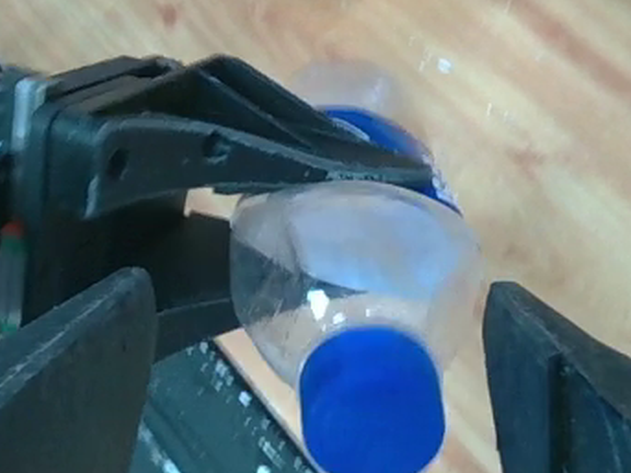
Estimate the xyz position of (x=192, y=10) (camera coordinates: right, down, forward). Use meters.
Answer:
(-0.082, -0.152, 0.527)

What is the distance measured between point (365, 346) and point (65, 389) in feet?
0.25

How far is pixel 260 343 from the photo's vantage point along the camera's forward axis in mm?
210

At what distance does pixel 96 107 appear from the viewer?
0.19 metres

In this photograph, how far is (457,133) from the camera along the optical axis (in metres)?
0.45

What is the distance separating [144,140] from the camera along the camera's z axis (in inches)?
7.37

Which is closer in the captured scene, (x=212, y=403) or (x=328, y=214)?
(x=328, y=214)

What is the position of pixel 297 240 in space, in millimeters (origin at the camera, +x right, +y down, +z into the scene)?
(-4, 1, 199)

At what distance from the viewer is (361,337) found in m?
0.17

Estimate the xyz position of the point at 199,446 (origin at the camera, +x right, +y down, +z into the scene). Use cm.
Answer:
(-6.8, 12.3, 47.4)

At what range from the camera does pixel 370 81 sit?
0.47m

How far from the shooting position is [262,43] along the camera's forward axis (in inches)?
19.79

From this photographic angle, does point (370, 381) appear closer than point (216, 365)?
Yes

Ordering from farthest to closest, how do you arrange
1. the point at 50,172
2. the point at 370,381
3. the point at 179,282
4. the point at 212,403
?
the point at 212,403 → the point at 179,282 → the point at 50,172 → the point at 370,381

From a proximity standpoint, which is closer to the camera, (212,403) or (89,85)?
(89,85)

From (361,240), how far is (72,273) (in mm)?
75

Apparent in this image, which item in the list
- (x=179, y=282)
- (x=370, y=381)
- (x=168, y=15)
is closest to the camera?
(x=370, y=381)

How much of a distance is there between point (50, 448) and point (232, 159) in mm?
120

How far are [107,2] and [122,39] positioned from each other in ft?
0.11

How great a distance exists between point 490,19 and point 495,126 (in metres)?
0.07

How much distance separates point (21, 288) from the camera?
0.19 metres

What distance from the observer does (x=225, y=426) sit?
0.47m
